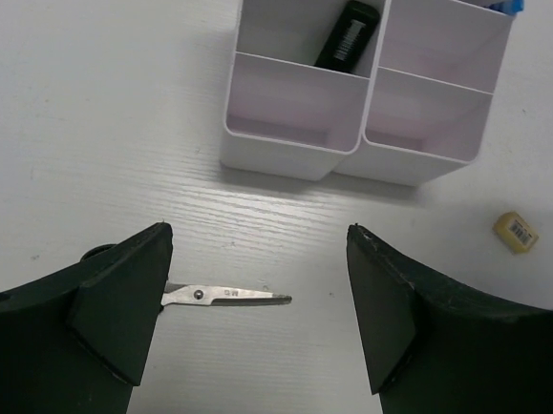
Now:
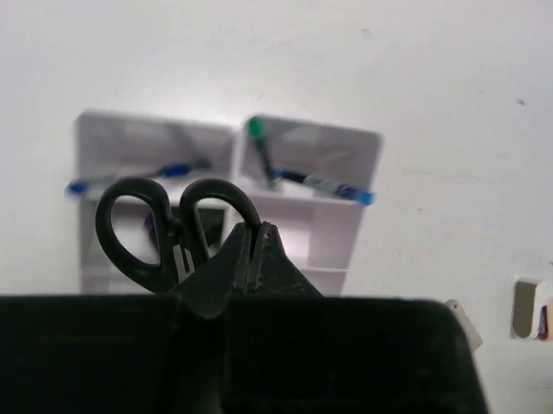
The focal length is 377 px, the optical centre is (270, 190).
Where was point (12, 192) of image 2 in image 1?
[134, 47]
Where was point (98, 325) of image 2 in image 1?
on the gripper
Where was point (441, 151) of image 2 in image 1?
[537, 60]
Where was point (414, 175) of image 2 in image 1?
[515, 79]
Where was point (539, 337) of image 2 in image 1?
out of view
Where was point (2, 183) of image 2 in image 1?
[125, 38]
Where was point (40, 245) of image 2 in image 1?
[156, 97]
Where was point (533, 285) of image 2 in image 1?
out of view
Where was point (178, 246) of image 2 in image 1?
moved
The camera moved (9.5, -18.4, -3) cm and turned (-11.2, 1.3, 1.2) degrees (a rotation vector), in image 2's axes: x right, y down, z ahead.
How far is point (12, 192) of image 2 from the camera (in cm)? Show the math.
In image 1: (134, 47)
Lens distortion: small
Corrected for the turn = (134, 47) rotated by (11.2, -1.3, -1.2) degrees = (106, -44)
Parallax in y = -44 - 192 = -236 px
Pixels from centre = -44 - 190 = -234 px
Depth = (focal length × move down - pixels from centre × move ahead) / parallax = (377 × (-18.4) - (-234) × (-3)) / (-236) = (-6936.8 - 702) / (-236) = -7638.8 / (-236) = 32.4 cm
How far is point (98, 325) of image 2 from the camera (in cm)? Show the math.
In image 1: it moves with the camera, so can't triangulate
Depth ≈ 3.2 cm
